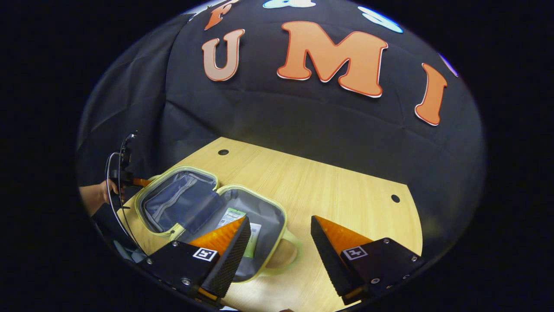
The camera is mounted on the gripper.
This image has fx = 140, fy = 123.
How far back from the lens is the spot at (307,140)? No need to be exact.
approx. 607 mm
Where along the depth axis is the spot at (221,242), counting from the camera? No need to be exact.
approx. 90 mm
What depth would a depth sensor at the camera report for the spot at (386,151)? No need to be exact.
approx. 476 mm
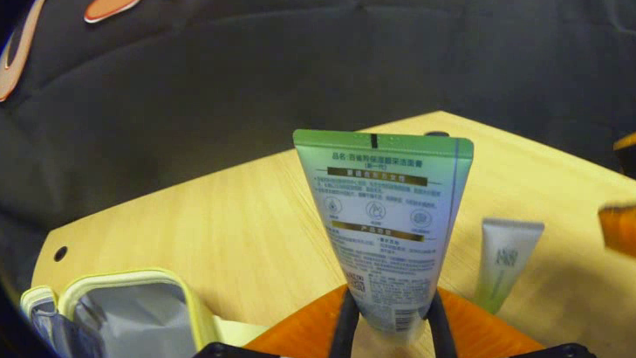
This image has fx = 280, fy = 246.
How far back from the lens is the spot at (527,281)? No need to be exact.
approx. 181 mm
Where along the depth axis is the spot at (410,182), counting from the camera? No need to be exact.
approx. 68 mm
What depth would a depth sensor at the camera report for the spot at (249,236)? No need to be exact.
approx. 320 mm
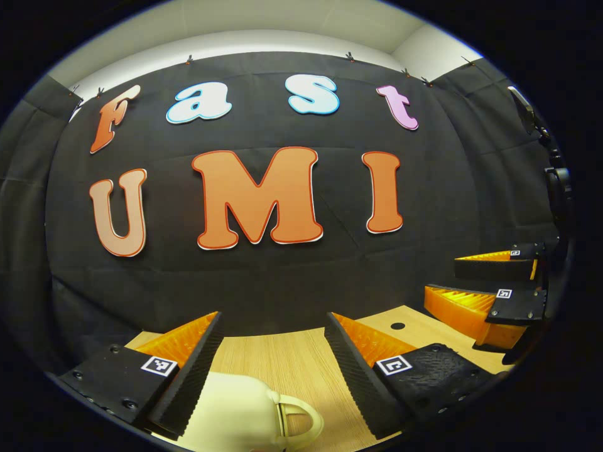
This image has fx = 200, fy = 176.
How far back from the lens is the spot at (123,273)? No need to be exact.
approx. 466 mm
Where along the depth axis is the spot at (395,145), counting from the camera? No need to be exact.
approx. 638 mm
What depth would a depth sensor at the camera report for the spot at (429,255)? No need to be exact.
approx. 695 mm
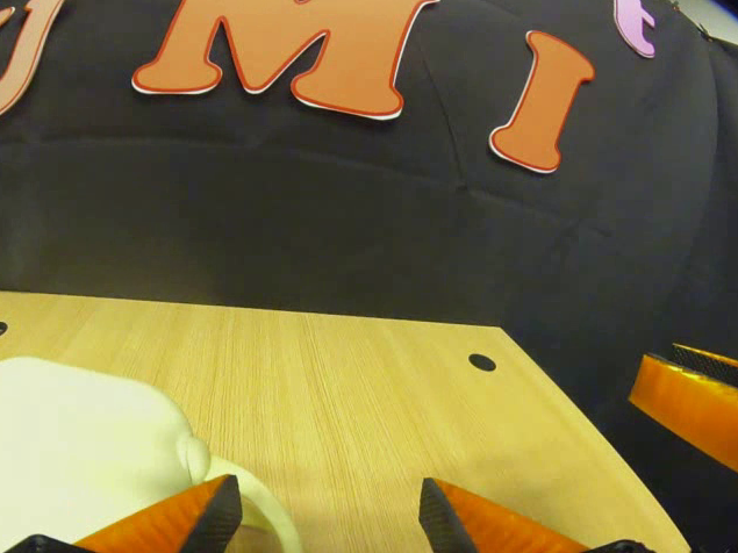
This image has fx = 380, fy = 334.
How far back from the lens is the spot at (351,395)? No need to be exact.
approx. 463 mm
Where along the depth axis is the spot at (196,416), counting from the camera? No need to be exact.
approx. 364 mm
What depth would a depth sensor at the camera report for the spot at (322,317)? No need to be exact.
approx. 636 mm
